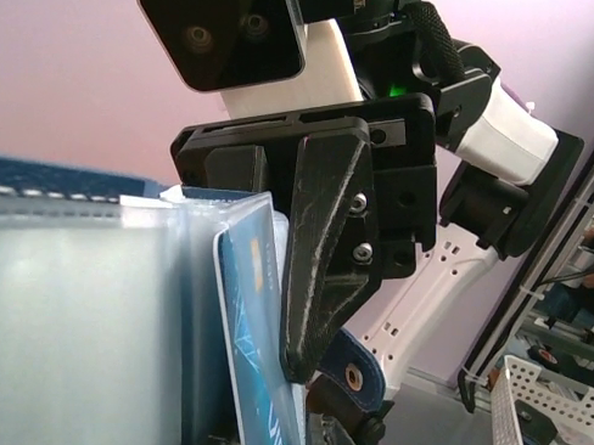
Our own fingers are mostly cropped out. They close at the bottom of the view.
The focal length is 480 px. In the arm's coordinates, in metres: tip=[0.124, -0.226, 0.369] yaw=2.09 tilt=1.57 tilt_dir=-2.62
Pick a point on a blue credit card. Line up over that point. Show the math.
Blue credit card: at (245, 253)
Spot straight below the gripper: (275, 442)
Error right in the picture ≈ -0.017 m
Error up in the picture ≈ 0.008 m
Picture right, in the arm's axes = (cos(yaw), sin(yaw)) = (cos(2.09), sin(2.09)) = (-0.496, 0.868)
Picture up, in the arm's axes = (-sin(yaw), cos(yaw)) = (-0.868, -0.496)
Move = error right · picture right + error up · picture up = -0.017 · (-0.496, 0.868) + 0.008 · (-0.868, -0.496) = (0.001, -0.019) m
New position = tip + move = (0.124, -0.226) + (0.001, -0.019) = (0.125, -0.245) m
Distance to move = √(0.001² + (-0.019)²) = 0.019 m
Lined up before moving (within 0.02 m)? 0.019 < 0.02, so yes
